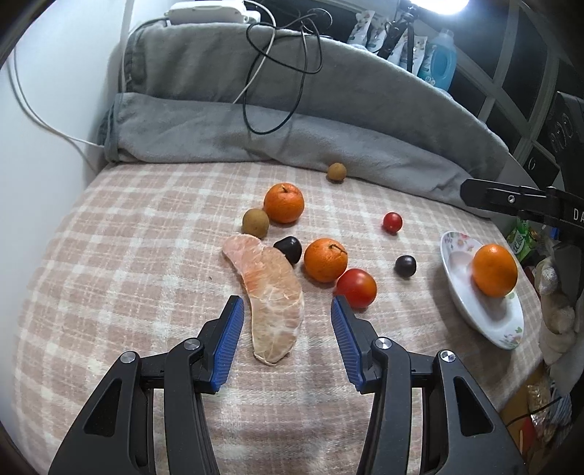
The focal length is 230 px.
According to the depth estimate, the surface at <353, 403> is 119 mm from the camera.
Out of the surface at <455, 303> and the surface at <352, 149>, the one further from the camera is the surface at <352, 149>.
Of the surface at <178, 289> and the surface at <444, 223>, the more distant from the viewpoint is the surface at <444, 223>.
